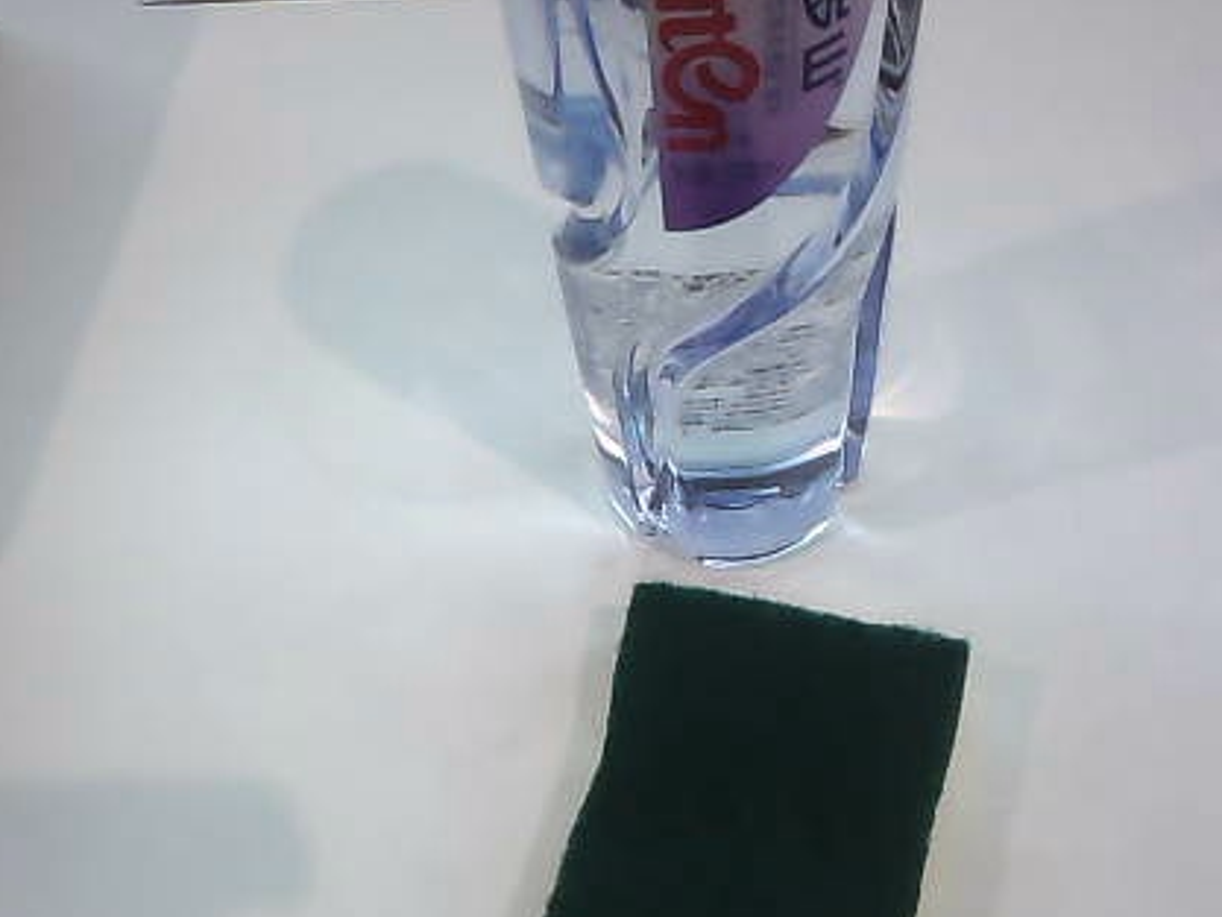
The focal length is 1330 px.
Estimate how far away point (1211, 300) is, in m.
0.32
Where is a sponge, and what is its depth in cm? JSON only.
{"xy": [748, 862], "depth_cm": 25.7}
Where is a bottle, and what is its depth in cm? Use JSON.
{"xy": [719, 250], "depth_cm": 20.9}
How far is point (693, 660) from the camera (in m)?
0.27
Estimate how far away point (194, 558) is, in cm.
34.2
